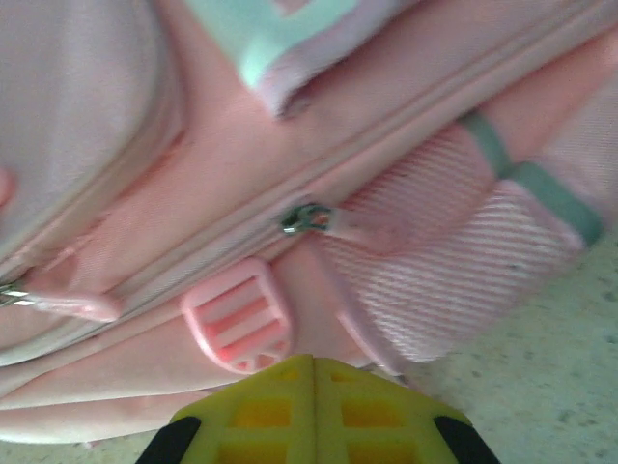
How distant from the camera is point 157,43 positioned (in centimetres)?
12.0

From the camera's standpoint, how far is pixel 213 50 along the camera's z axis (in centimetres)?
11.9

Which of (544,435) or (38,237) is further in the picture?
(544,435)

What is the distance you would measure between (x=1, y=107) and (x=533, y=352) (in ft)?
0.733

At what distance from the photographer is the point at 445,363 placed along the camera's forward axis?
164 millimetres

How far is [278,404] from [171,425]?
1.9 centimetres

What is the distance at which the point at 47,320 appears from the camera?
125 millimetres

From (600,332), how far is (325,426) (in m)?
0.149

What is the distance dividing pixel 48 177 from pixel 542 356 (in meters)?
0.196

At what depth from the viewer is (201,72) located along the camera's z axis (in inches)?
4.71

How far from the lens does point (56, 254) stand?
0.122 metres

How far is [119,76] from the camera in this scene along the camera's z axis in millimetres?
120

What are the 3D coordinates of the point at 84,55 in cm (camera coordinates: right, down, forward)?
(-7.6, -6.1, 12.6)

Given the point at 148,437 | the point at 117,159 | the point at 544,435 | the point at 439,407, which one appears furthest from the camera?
the point at 148,437

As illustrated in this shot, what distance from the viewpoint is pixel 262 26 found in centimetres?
10.8

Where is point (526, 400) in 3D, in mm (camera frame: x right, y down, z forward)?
(89, 68, 153)
